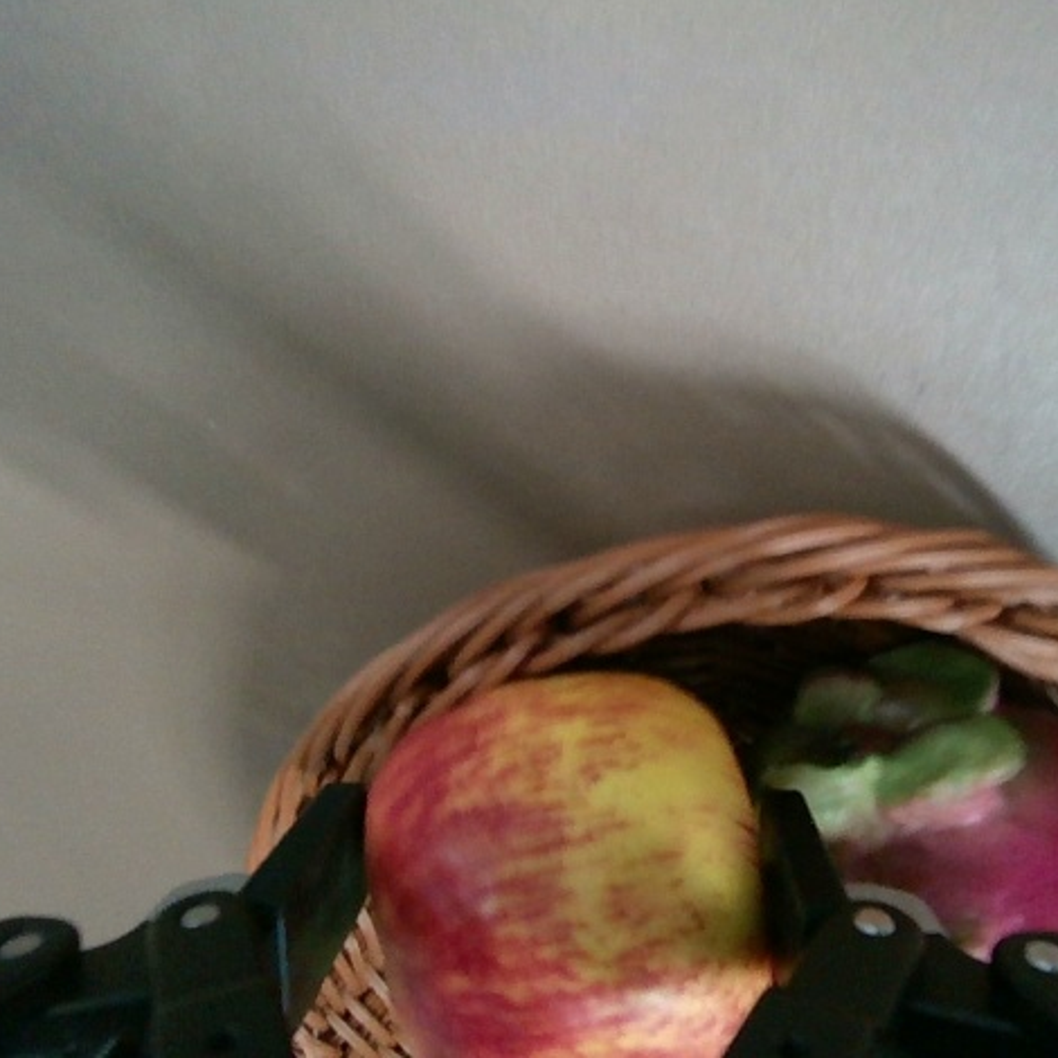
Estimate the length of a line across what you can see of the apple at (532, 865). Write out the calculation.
Physical span ≈ 6.1 cm
Opposite edges: (368, 865), (757, 865)
Span in pixels = 757 - 368 = 389 px
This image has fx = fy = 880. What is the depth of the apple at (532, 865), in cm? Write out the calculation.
Depth = focal length · physical span / span in pixels = 880 · 6.1 / 389 = 13.8 cm
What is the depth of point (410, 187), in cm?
18.8
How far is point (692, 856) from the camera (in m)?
0.130
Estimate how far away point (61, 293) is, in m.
0.198
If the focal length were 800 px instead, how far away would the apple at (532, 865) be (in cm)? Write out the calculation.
Depth = focal length · physical span / span in pixels = 800 · 6.1 / 389 = 12.5 cm
